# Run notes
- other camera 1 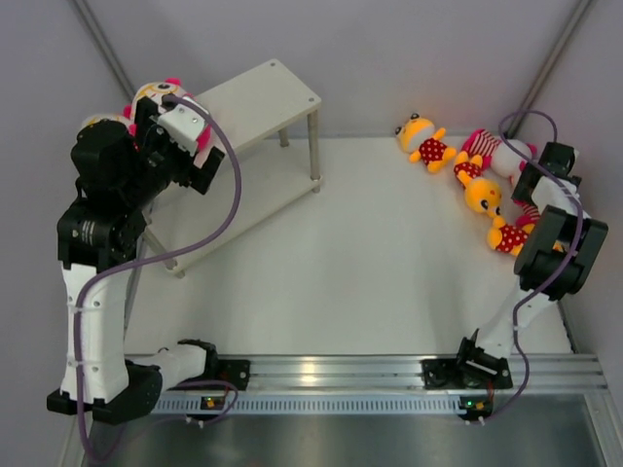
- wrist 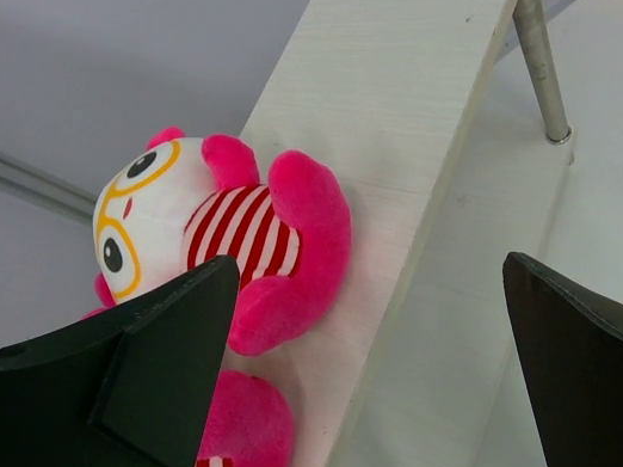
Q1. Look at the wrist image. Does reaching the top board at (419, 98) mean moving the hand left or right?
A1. right

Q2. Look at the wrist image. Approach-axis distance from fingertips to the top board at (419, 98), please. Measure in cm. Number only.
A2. 18.7

